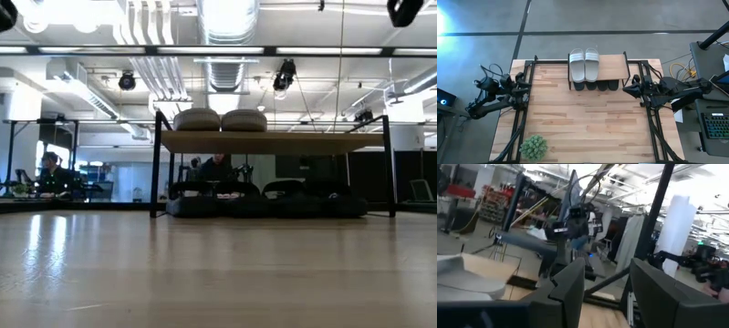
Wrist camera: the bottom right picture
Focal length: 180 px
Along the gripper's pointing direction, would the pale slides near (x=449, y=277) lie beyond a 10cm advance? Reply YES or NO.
YES.

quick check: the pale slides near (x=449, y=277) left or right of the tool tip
Left.

